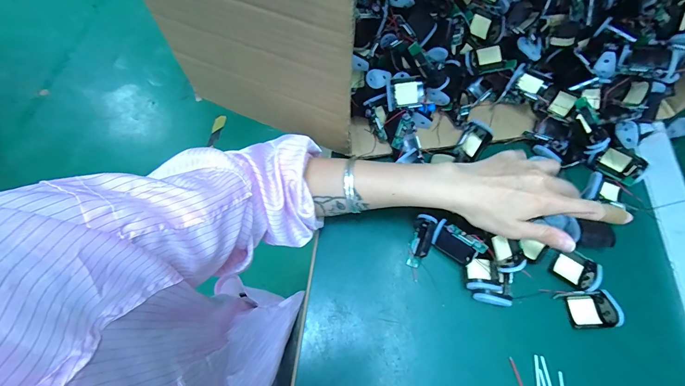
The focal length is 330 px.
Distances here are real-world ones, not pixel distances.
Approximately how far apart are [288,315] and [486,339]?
293mm

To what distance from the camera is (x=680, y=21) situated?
15.02 inches

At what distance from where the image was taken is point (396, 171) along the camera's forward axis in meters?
0.334

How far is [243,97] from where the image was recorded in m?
0.399

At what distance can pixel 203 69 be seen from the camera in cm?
38.7

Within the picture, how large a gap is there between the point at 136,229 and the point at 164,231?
0.056ft

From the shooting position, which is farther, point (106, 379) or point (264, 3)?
point (264, 3)

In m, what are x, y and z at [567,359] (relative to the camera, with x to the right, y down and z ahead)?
(0.225, 0.166, 0.332)

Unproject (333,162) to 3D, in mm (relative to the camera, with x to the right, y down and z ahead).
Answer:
(-9, -32, 349)

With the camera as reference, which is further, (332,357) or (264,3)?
(332,357)

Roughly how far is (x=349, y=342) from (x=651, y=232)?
1.181ft

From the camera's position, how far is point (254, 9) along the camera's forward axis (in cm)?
27.4

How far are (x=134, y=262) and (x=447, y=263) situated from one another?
301mm

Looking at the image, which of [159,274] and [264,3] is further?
[264,3]

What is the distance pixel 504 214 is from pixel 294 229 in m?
0.209

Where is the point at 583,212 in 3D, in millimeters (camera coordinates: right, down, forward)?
(219, 17, 301)

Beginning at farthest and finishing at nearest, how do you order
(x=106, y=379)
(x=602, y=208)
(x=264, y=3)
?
(x=602, y=208)
(x=264, y=3)
(x=106, y=379)

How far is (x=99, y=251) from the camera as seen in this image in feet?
0.604

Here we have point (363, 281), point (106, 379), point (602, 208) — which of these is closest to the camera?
point (106, 379)

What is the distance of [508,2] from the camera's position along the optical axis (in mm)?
406

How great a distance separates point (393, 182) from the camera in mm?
330

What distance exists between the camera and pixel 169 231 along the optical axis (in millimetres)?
225
